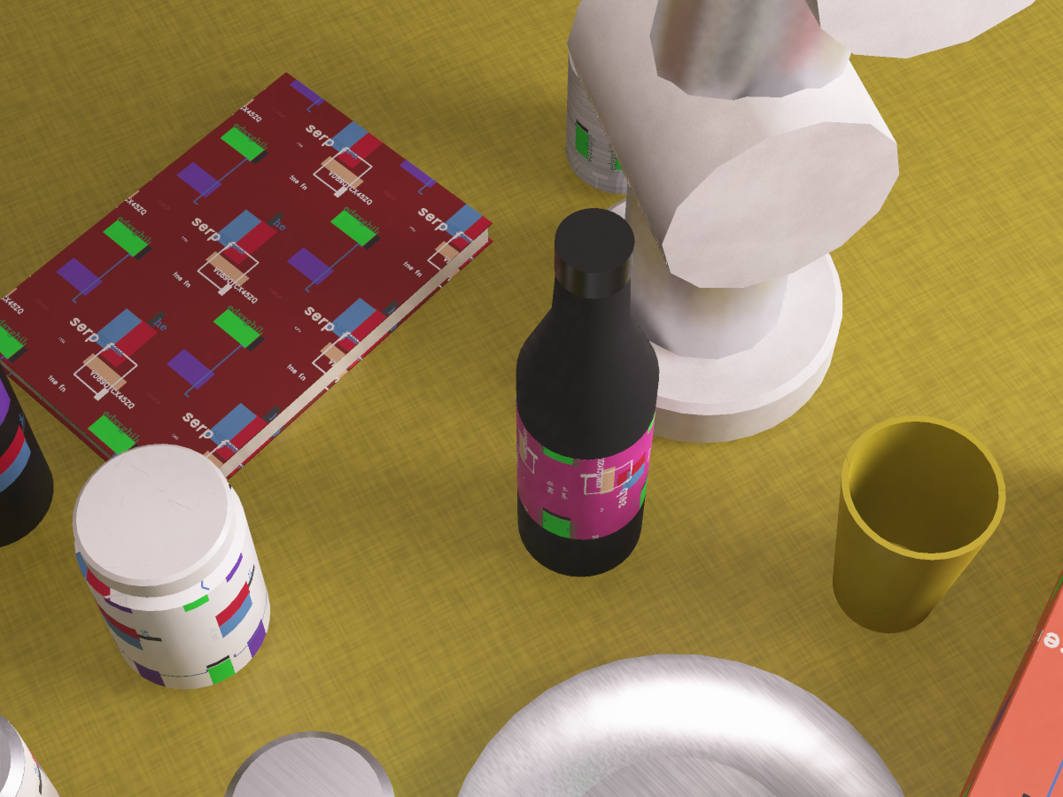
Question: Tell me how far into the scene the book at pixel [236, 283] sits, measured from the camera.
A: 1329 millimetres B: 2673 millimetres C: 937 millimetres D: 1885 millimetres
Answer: C

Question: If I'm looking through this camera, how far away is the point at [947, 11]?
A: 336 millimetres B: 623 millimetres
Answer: B

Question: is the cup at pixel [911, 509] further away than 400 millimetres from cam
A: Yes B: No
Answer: A

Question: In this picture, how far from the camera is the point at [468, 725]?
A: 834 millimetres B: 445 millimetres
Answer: A

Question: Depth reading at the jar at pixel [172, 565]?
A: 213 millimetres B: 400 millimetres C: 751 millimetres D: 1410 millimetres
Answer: C

